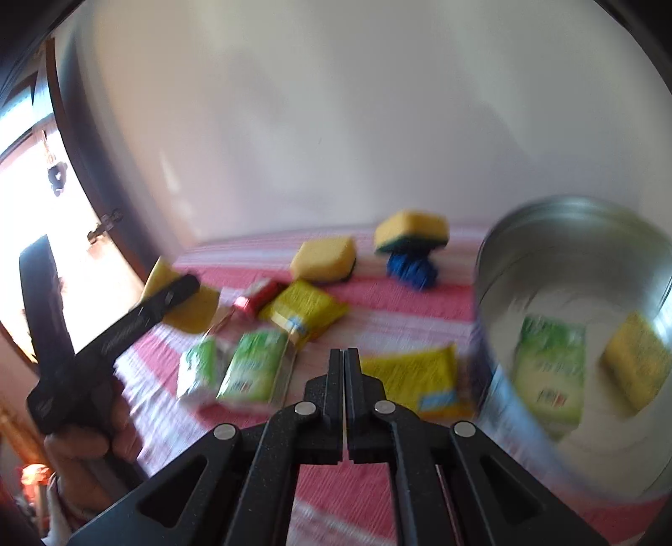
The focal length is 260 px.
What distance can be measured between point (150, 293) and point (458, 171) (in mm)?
313

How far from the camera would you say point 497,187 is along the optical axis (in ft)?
0.764

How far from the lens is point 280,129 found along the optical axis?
0.960 ft

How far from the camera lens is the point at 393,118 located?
0.232 meters

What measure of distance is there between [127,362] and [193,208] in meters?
0.354

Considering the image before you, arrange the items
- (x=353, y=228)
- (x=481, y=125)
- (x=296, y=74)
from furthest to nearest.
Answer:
(x=353, y=228) > (x=296, y=74) > (x=481, y=125)

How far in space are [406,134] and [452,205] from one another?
0.100 meters

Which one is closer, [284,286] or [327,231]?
[284,286]

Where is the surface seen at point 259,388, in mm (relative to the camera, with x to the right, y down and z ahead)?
(-57, 72, 172)

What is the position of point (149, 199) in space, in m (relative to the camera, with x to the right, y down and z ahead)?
(-0.523, -0.249, 0.551)

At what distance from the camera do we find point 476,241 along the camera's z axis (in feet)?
0.855

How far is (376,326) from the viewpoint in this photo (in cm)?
22.1

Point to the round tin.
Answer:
(496, 269)

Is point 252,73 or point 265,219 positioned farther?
point 265,219

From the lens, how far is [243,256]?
41.8 centimetres

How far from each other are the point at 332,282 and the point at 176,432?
0.769ft

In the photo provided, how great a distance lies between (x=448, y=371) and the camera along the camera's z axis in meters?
0.152

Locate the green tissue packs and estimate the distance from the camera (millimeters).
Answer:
(252, 370), 187 millimeters

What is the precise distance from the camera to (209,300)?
190 millimetres
